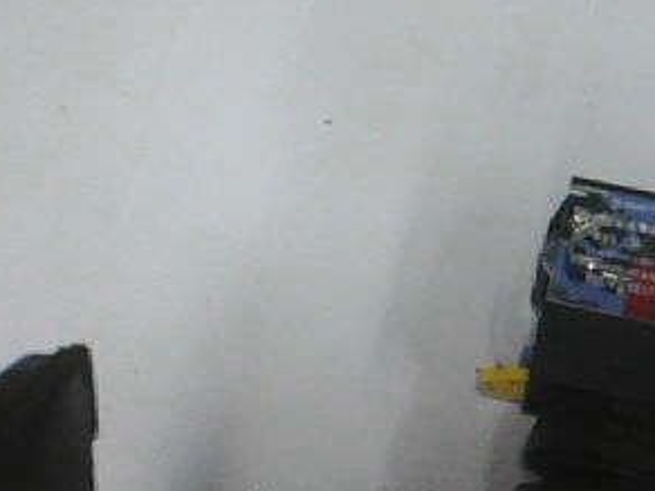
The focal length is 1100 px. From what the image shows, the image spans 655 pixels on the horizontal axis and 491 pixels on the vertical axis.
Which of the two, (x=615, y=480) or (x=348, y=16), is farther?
(x=348, y=16)

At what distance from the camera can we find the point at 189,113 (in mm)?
244

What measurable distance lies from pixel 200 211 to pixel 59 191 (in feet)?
0.104

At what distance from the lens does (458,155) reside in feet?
0.761

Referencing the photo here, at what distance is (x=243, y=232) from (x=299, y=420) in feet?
0.136

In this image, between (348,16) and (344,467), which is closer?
(344,467)

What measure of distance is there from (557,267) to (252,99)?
0.280 ft

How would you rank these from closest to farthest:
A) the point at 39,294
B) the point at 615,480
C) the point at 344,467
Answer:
the point at 615,480
the point at 344,467
the point at 39,294

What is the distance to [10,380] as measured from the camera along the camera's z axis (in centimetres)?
10.4

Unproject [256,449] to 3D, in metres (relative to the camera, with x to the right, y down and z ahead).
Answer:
(-0.013, 0.039, 0.219)

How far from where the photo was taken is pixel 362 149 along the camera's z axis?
0.236 meters

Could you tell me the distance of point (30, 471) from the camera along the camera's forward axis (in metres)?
0.097

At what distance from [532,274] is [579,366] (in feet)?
0.127

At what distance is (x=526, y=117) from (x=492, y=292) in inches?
1.55

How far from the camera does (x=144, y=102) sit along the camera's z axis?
24.7cm

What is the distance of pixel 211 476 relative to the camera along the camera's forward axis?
8.62 inches

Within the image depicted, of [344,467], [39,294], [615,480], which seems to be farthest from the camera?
[39,294]

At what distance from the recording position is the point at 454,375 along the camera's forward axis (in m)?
0.218

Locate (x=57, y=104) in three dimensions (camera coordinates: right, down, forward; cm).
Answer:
(-6.0, -3.2, 25.0)

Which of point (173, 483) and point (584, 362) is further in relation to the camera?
point (173, 483)

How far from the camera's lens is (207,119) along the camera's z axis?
243mm

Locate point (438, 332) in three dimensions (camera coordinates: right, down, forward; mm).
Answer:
(22, 17, 221)
